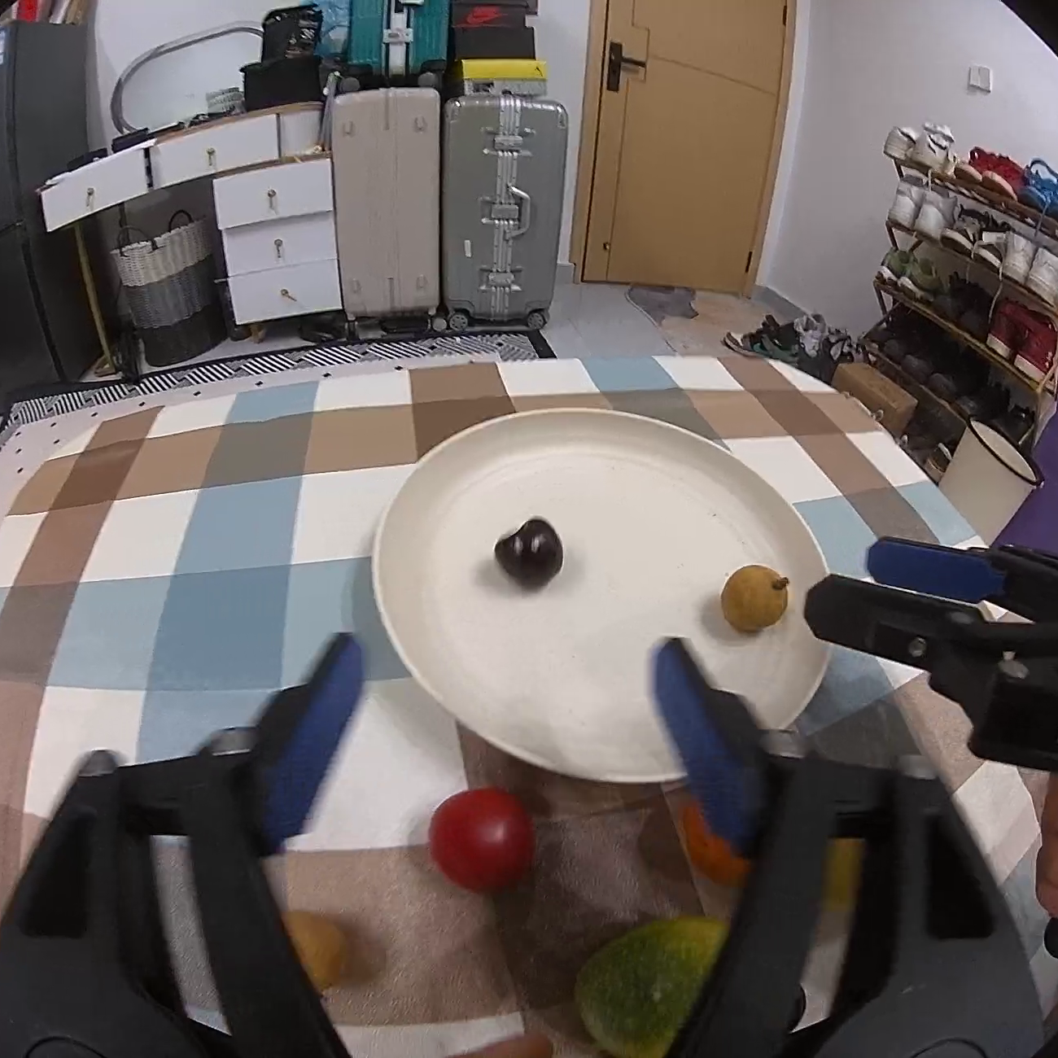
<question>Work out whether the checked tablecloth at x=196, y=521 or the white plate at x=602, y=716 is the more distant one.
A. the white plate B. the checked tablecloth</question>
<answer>B. the checked tablecloth</answer>
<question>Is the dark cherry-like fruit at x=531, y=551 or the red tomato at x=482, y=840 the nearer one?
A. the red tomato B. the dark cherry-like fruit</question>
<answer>A. the red tomato</answer>
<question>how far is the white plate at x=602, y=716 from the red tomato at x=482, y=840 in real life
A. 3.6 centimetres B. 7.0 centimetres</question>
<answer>B. 7.0 centimetres</answer>
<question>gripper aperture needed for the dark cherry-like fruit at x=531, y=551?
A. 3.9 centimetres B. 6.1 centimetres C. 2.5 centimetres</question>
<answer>C. 2.5 centimetres</answer>
